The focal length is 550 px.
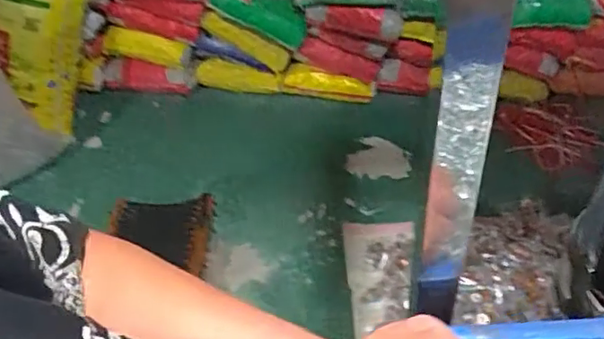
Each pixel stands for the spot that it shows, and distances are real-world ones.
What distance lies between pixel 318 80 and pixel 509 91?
0.744m

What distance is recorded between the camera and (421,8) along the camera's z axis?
1.760 meters

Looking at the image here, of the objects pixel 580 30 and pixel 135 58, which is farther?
pixel 135 58

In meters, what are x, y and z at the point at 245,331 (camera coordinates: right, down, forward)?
(-0.035, 0.105, 0.386)

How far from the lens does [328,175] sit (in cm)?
199.7

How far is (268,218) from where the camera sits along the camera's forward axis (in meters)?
1.821

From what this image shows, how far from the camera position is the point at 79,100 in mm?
2175

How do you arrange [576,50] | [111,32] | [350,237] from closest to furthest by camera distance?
[350,237]
[576,50]
[111,32]

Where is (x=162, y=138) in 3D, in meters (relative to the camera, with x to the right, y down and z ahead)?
(-0.503, -0.123, 2.113)

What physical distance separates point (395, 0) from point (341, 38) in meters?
0.289

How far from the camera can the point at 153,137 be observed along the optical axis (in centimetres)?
212.0

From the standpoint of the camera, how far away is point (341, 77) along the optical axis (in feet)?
6.949

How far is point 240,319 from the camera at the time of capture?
39.5 centimetres

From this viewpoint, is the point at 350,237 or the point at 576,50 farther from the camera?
the point at 576,50

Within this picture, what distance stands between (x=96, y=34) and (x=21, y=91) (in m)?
0.331

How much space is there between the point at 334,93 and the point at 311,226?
0.634 metres

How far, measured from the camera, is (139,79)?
2.246 m

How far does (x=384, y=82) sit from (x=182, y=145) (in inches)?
31.79

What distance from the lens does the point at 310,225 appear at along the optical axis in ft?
5.800

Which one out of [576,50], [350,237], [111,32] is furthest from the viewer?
[111,32]

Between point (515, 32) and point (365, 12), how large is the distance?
547 mm

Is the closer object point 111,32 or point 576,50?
point 576,50

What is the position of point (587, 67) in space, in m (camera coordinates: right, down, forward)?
(1.085, -0.383, 1.938)
